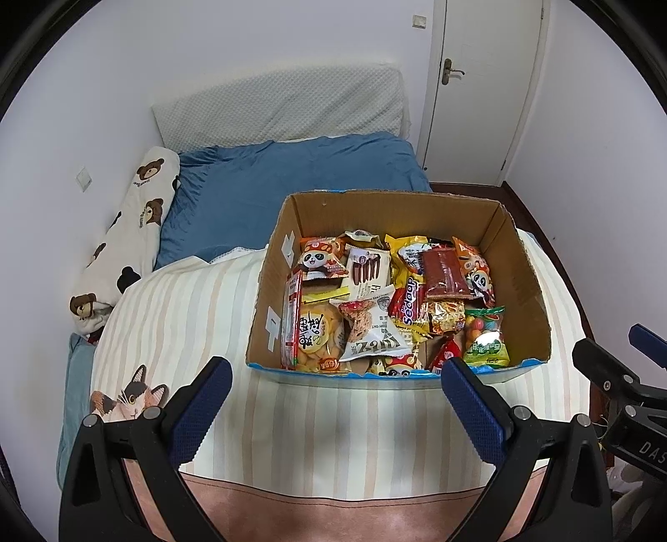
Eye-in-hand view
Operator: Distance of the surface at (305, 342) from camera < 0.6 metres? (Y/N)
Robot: Y
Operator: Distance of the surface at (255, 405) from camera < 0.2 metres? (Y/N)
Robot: N
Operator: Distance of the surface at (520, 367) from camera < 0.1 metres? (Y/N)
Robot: N
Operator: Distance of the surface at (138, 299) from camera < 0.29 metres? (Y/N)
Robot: N
